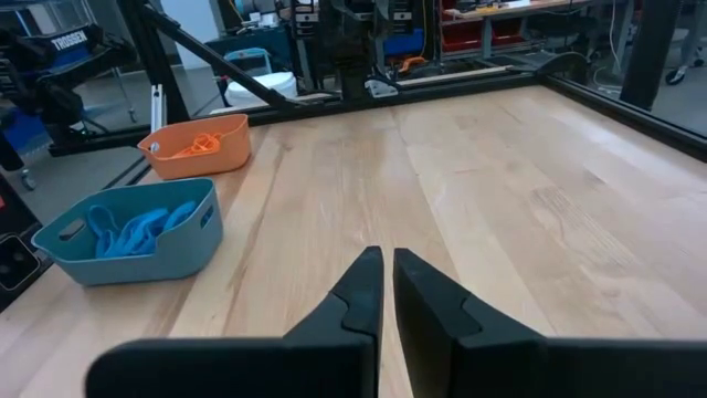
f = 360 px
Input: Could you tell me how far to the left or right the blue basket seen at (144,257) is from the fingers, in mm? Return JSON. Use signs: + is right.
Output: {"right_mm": -194}
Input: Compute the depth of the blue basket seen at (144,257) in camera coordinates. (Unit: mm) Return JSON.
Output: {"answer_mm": 311}
